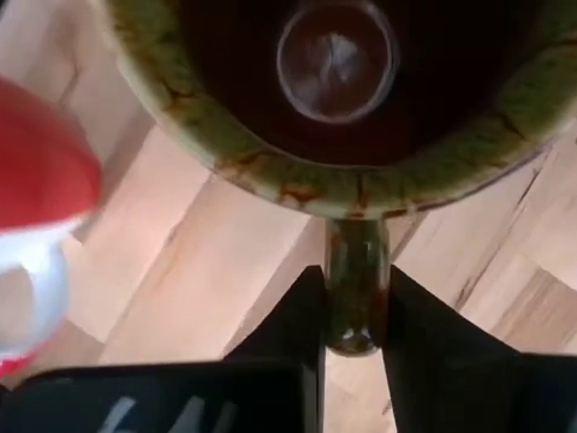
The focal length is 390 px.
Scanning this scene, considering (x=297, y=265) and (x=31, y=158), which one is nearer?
(x=31, y=158)

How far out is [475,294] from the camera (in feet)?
0.588

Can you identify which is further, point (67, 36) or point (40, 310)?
point (67, 36)

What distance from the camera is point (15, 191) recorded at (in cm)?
14.0

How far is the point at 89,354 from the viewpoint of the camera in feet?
0.690

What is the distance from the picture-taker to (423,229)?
0.181 metres

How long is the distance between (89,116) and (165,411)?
0.656 ft

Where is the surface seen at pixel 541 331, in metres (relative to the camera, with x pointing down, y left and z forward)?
(0.055, -0.121, 0.176)

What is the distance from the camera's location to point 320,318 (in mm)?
76

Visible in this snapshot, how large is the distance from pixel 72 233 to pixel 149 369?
197 millimetres

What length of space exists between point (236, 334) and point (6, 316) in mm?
124

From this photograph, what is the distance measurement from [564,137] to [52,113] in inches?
9.10

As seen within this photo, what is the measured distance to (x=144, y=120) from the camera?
0.198 metres

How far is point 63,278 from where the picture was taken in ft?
0.566

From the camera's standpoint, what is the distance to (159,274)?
202mm

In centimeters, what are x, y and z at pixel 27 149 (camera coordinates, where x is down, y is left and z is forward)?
(-2.4, 9.4, 14.7)

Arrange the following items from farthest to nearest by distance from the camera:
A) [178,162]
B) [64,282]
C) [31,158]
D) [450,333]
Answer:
[178,162]
[64,282]
[31,158]
[450,333]
